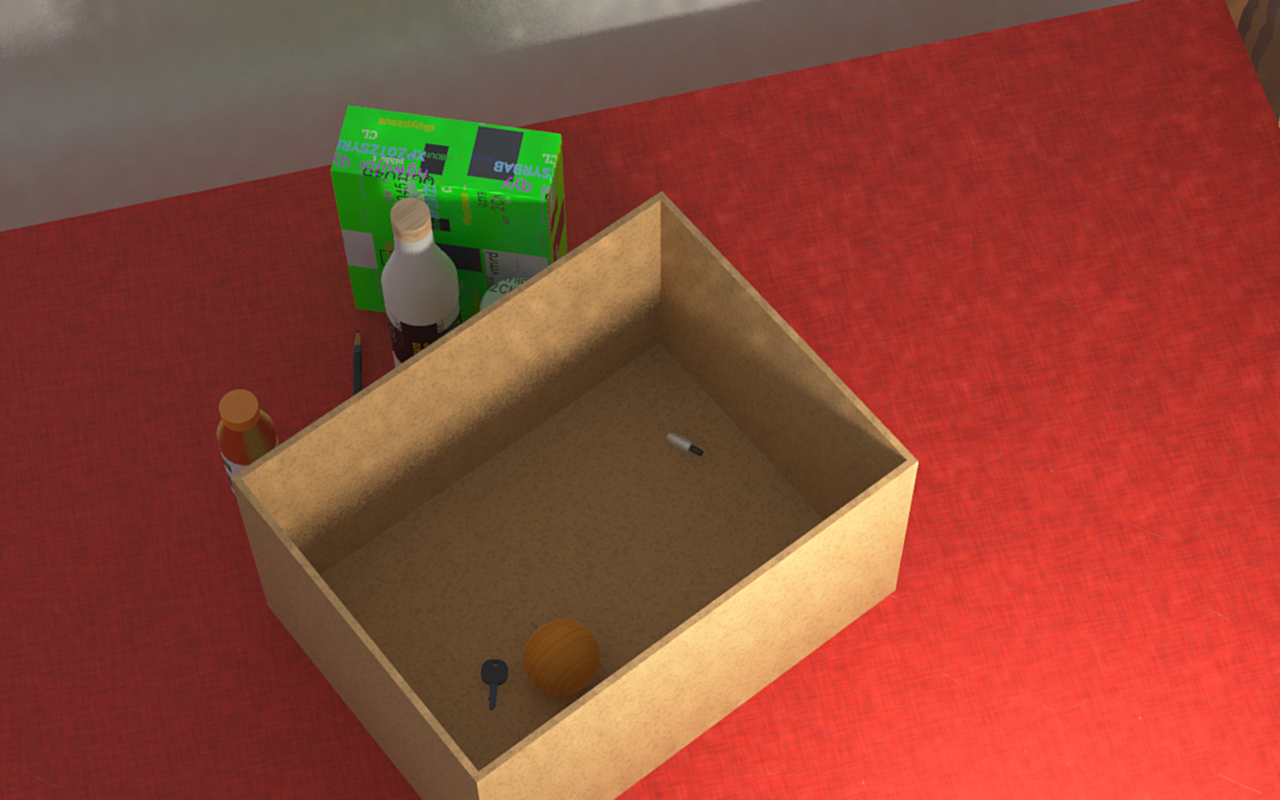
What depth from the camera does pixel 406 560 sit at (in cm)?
219.7

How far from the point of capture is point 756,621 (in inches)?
79.37

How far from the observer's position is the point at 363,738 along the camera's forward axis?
212.6cm

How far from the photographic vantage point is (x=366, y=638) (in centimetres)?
192.7

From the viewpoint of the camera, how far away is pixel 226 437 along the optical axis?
2.131 m

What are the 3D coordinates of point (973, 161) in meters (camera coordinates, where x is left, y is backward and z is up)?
(-0.290, -2.385, 0.208)

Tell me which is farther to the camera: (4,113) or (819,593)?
(4,113)

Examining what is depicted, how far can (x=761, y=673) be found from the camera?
2.115 meters

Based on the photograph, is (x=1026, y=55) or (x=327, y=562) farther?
(x=1026, y=55)

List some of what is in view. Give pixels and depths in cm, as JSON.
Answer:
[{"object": "plug", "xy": [683, 443], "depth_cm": 223.6}, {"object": "box", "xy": [463, 191], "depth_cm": 212.8}]

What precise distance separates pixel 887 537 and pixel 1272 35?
0.628m

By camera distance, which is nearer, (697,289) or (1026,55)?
(697,289)

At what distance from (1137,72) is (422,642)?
2.705 feet

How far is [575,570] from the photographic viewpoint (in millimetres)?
2192

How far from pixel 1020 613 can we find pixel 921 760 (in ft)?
0.494

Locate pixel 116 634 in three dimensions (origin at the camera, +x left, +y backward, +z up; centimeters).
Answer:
(41.5, -217.0, -18.6)

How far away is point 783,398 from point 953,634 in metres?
0.234

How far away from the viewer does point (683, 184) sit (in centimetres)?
237.5
